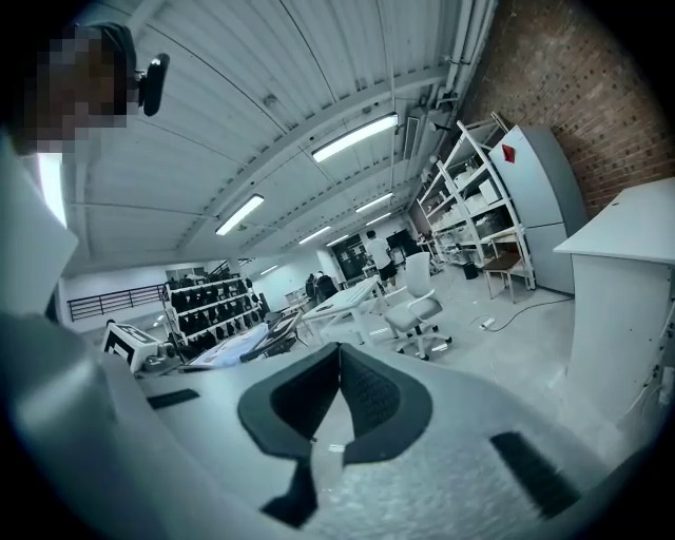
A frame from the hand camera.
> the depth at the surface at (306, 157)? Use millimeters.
approx. 2264 mm
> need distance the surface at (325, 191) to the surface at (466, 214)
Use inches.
approx. 116.9 in
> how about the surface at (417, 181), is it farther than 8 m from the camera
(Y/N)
N
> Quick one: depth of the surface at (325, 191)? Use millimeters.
approx. 3595 mm
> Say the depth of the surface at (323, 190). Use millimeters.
approx. 3536 mm
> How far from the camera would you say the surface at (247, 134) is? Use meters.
approx. 1.397 m
